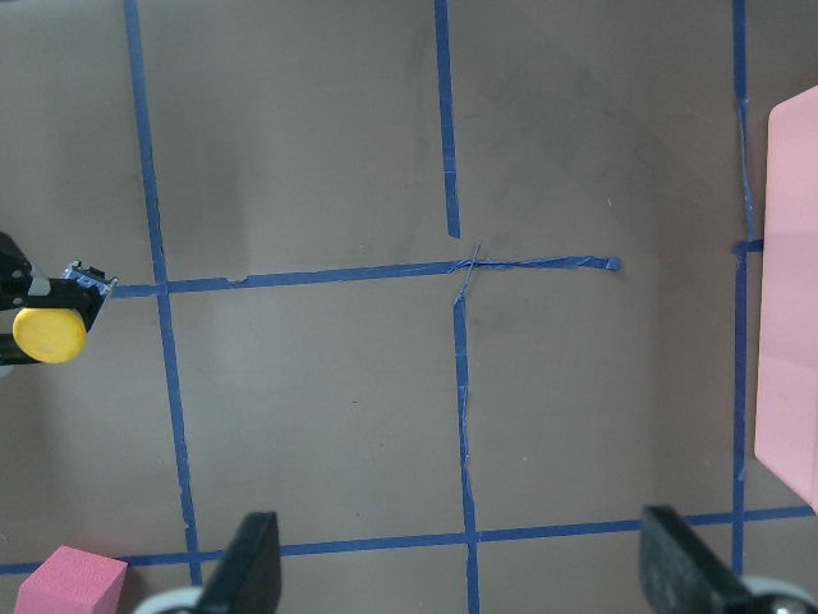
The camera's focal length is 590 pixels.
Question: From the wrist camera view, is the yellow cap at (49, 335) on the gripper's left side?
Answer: Yes

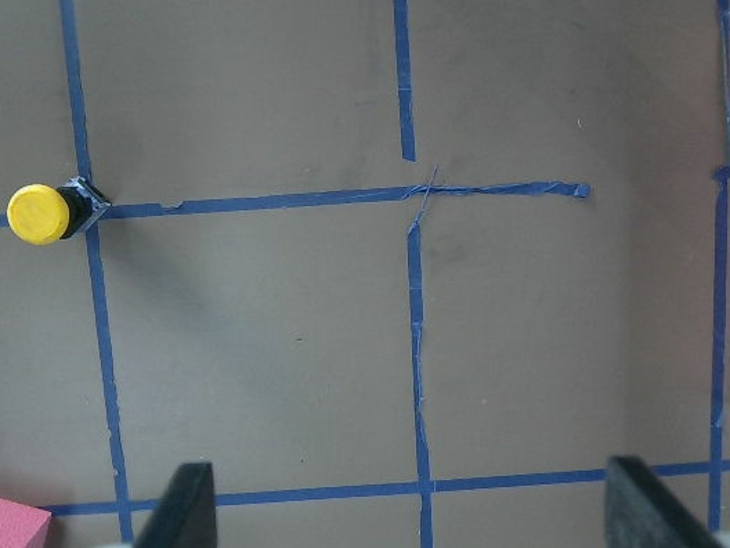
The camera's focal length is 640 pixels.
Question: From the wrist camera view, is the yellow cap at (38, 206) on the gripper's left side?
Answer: Yes

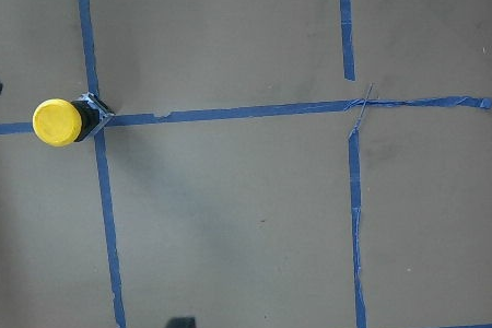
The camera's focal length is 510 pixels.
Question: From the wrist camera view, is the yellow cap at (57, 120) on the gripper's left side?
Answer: Yes

